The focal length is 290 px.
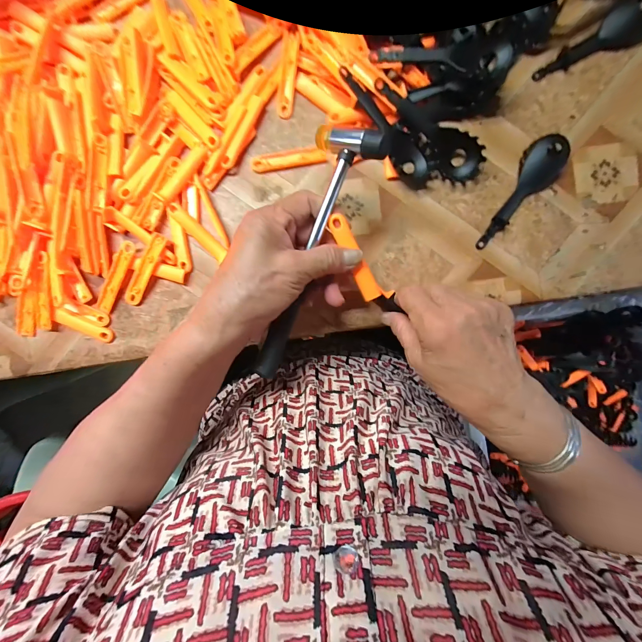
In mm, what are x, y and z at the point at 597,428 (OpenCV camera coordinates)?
(689, 267, 717)

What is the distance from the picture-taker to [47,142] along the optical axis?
0.268 meters

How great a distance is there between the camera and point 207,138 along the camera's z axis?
0.276 metres

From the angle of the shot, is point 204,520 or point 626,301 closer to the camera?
point 204,520

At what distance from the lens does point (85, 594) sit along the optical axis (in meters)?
0.167

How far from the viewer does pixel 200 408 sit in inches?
9.97

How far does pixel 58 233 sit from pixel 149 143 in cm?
12.2

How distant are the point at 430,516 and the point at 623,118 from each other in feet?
1.360

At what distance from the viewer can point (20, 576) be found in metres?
0.175

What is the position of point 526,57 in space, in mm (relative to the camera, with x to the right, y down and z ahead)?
(207, -266, 290)

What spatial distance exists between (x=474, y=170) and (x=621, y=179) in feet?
0.504

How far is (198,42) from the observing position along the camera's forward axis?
280 millimetres

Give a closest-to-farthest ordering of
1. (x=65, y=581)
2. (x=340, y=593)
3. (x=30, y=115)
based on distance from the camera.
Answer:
(x=340, y=593)
(x=65, y=581)
(x=30, y=115)

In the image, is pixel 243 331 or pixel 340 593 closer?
pixel 340 593

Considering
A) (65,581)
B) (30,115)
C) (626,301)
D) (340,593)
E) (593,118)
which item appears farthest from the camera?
(626,301)

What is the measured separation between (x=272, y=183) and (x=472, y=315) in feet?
0.742

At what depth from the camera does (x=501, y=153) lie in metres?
0.292

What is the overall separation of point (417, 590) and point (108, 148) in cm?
42.1

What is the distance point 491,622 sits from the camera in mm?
132

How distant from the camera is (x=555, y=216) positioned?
0.293 metres

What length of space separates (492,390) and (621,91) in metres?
0.341

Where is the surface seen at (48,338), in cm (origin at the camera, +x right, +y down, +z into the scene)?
(-28.3, 1.8, 29.9)

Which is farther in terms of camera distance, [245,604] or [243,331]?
[243,331]
